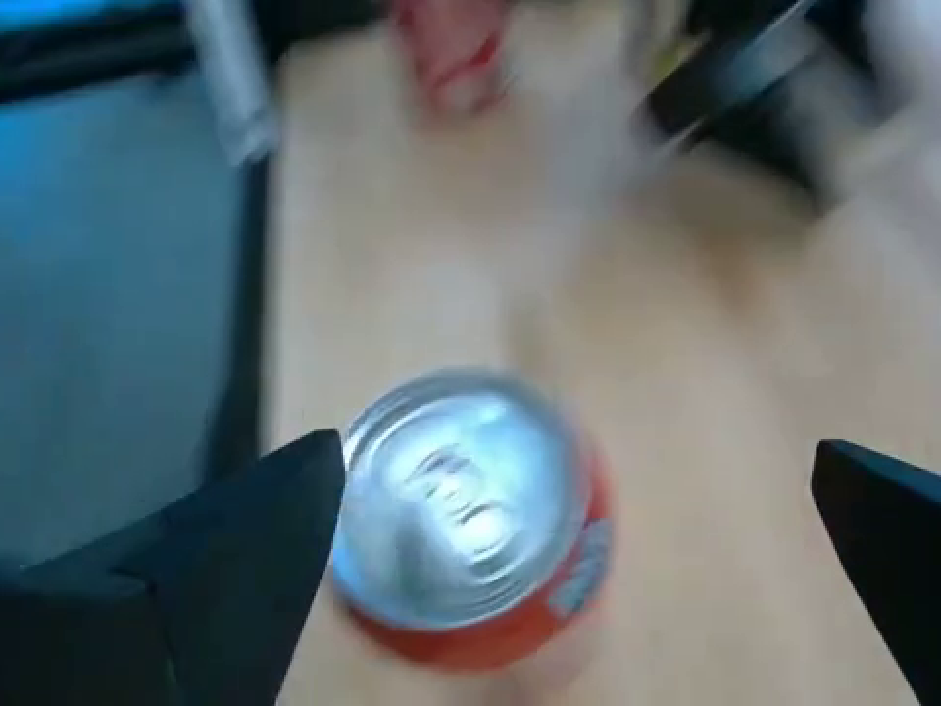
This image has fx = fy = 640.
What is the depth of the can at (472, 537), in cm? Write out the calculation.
Physical size ≈ 5.9 cm
Endpoints: (456, 669), (493, 373)
Size in the image = √((493 - 456)² + (669 - 373)²) = 298 px
Depth = focal length × physical size / size in the image = 640 × 5.9 / 298 = 12.7 cm
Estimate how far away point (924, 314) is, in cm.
27.7
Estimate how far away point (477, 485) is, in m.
0.127
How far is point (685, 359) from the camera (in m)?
0.277
